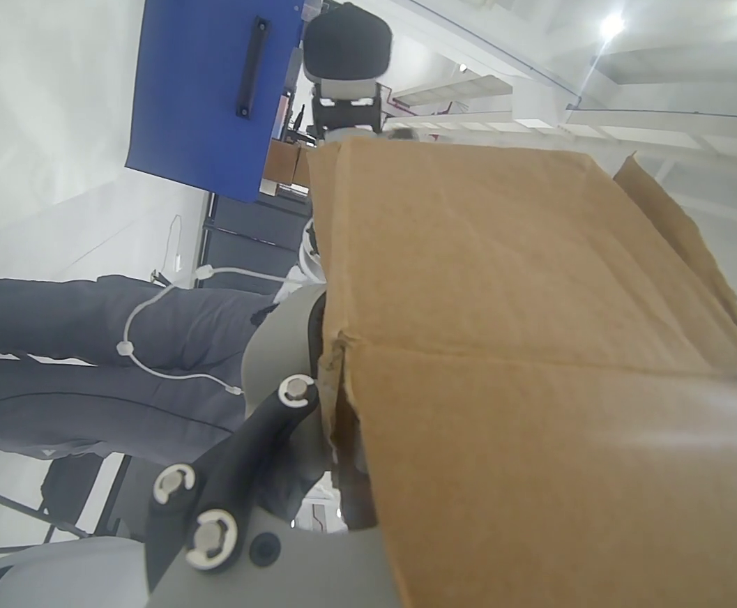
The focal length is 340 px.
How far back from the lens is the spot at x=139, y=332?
717 millimeters

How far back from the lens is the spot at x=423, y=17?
5627 millimeters

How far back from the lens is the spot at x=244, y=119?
533 millimeters

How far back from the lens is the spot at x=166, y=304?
748 millimeters

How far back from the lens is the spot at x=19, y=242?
1098 millimeters

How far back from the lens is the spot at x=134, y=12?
371 millimeters

